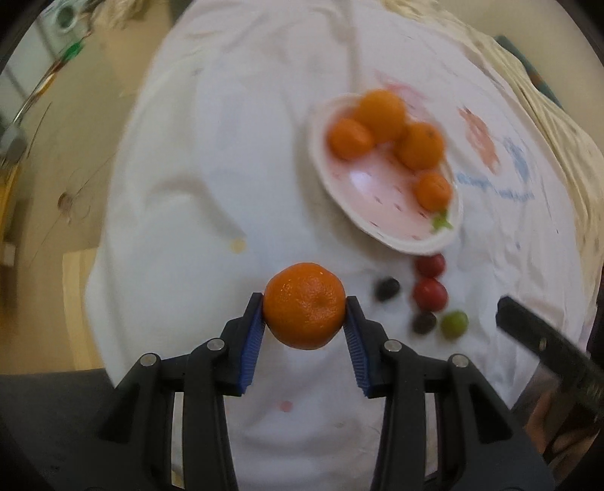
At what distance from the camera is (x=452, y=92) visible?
31.4 cm

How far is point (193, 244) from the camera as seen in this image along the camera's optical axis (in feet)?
0.492

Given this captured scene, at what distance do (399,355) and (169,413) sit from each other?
84 millimetres

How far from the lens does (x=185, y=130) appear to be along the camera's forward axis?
0.159m

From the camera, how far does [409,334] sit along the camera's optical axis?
0.645ft

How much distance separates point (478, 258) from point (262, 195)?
0.269m

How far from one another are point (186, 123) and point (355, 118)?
167mm

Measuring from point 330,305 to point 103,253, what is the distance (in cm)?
19.5

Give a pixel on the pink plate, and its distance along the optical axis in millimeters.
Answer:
(381, 223), 216 millimeters

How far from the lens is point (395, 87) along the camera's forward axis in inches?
10.91

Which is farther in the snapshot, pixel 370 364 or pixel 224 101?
pixel 224 101

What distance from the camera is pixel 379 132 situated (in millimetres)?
212

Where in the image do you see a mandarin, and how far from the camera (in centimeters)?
(304, 310), 9.8 centimeters

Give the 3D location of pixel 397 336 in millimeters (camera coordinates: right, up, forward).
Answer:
(88, -88, 193)

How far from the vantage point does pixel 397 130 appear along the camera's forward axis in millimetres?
210

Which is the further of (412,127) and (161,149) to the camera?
(412,127)

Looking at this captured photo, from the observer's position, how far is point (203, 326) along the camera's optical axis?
0.454 ft

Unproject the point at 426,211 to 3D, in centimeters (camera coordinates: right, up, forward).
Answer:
(14.2, 3.6, 24.0)

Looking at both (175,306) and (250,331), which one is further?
(175,306)
